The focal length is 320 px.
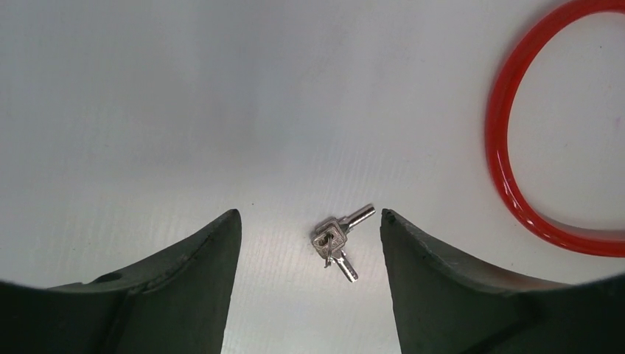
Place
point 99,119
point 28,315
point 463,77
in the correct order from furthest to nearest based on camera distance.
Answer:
point 463,77 → point 99,119 → point 28,315

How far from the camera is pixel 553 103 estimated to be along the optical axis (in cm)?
21.7

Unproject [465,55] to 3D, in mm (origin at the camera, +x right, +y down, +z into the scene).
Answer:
(95, -77, 197)

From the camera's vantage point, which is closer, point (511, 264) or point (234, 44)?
point (234, 44)

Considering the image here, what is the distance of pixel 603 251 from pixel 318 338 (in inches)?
8.98

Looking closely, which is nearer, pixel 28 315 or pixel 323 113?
pixel 28 315

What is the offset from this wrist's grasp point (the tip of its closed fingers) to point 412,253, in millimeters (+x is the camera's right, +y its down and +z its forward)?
(32, 6, -50)

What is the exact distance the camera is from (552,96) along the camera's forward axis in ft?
0.707

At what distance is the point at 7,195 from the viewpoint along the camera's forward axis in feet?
0.546

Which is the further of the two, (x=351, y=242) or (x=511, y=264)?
(x=511, y=264)

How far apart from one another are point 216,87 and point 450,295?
15.4 cm

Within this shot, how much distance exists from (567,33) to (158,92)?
0.258m

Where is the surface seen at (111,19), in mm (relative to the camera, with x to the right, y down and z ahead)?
(-102, -80, 158)

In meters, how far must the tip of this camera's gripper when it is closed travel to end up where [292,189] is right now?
0.048

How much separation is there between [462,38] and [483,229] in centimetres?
13.2

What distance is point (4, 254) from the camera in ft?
0.566

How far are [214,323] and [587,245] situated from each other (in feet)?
0.902

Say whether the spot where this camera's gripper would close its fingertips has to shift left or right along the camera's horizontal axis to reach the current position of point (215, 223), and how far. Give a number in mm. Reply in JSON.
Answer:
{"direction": "left", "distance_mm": 36}

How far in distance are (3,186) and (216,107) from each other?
118 mm

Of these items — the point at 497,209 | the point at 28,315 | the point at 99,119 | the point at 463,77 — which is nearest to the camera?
the point at 28,315

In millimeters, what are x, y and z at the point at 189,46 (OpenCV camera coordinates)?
(-66, -70, 168)

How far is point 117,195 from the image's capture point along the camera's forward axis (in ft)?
0.580

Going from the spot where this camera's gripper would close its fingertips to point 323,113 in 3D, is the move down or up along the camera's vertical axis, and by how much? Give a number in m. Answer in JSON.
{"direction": "up", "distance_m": 0.056}

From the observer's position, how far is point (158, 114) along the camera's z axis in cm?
17.2

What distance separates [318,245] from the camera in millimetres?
204

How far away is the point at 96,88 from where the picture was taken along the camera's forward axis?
0.537 feet

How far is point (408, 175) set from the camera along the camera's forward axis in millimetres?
208
